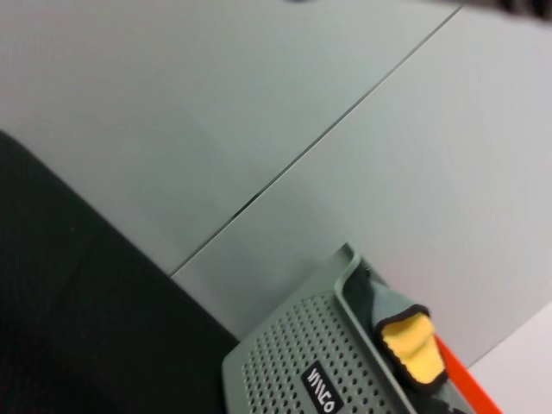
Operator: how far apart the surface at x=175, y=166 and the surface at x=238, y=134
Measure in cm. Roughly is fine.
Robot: About 8 cm.
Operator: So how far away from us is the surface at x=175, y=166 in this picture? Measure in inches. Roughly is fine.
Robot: Close to 24 in.
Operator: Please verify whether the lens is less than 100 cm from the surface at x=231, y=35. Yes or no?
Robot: Yes.
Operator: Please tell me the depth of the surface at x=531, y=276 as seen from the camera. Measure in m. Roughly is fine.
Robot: Roughly 0.72 m from the viewpoint.
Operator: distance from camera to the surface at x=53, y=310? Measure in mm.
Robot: Maybe 409 mm.
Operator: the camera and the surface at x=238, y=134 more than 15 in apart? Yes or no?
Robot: Yes.
